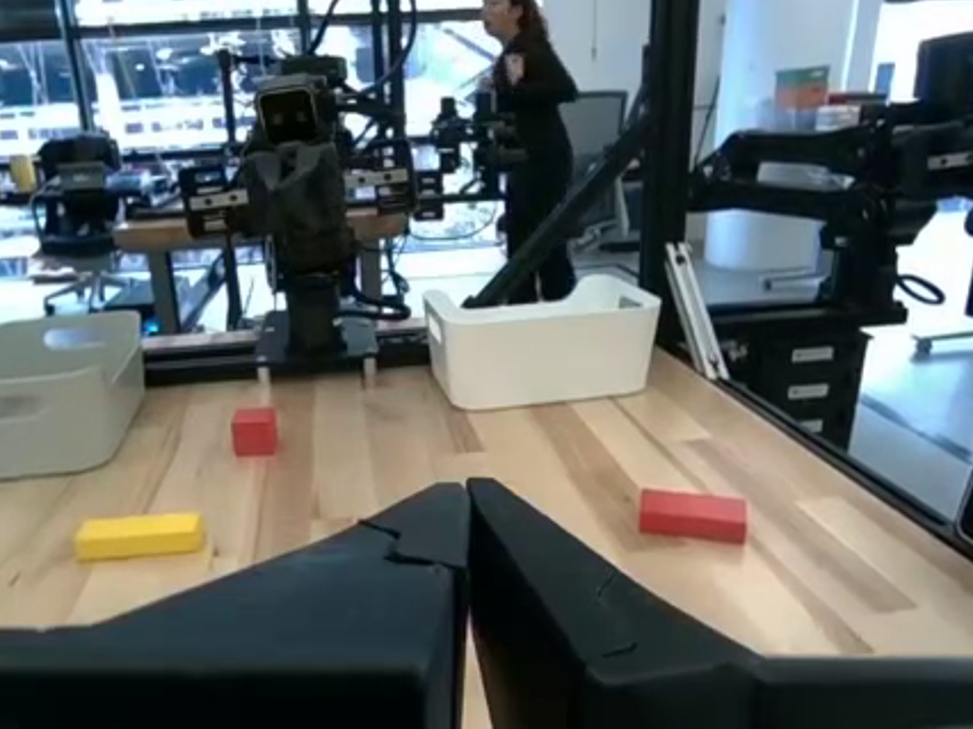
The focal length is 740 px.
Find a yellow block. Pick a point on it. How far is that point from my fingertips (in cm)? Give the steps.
Where the fingertips would meet: pixel (460, 513), depth ≈ 11.0 cm
Yellow block: pixel (117, 538), depth ≈ 45.0 cm
Forward = object depth - fingertip depth = 45.0 - 11.0 = 34.0 cm
Right of the fingertips ≈ -17.7 cm
Down from the fingertips ≈ 7.5 cm
Straight-line distance = √(forward² + right² + down²) = √(34.0² + (-17.7)² + 7.5²) = 39.1 cm
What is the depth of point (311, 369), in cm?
74.6
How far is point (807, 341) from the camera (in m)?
0.793
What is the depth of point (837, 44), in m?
3.498
